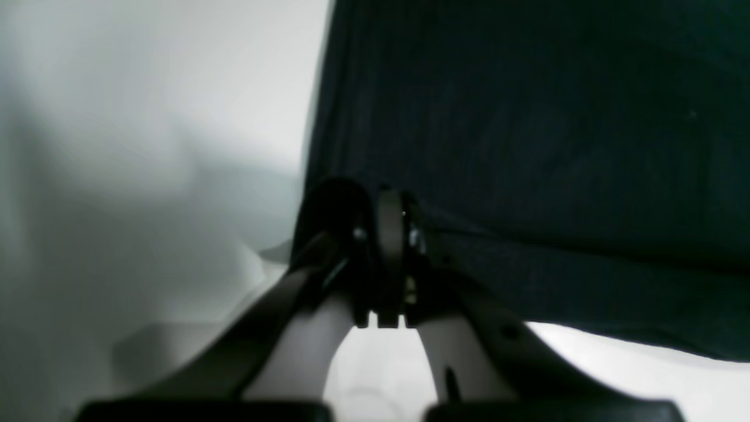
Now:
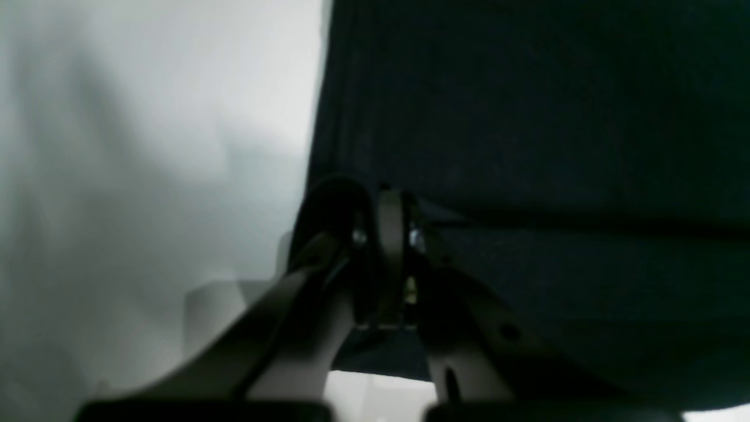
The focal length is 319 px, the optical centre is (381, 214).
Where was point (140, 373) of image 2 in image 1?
[142, 235]
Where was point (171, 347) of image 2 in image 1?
[176, 212]
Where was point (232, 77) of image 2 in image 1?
out of view
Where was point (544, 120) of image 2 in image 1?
[516, 44]
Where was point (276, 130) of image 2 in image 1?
[288, 29]
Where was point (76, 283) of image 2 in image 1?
[79, 150]
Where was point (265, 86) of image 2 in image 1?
out of view
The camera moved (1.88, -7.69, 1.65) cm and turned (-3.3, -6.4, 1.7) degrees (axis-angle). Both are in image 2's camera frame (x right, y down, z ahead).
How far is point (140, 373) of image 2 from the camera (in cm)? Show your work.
Match in image 1: (142, 235)
Lens distortion: small
With the camera's turn undone = (142, 235) rotated by (3.3, 6.4, -1.7) degrees = (194, 222)
Parallax in y = 222 - 373 = -151 px
Pixels from centre = 222 - 214 = 8 px
Depth = (focal length × move down - pixels from centre × move ahead) / parallax = (319 × (-7.69) - 8 × 1.65) / (-151) = (-2453.11 - 13.2) / (-151) = -2466.31 / (-151) = 16.3 cm
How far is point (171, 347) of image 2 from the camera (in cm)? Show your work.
Match in image 1: (176, 212)
Lens distortion: small
With the camera's turn undone = (176, 212) rotated by (3.3, 6.4, -1.7) degrees = (223, 199)
Parallax in y = 199 - 347 = -148 px
Pixels from centre = 199 - 214 = -15 px
Depth = (focal length × move down - pixels from centre × move ahead) / parallax = (319 × (-7.69) - (-15) × 1.65) / (-148) = (-2453.11 - (-24.75)) / (-148) = -2428.36 / (-148) = 16.4 cm
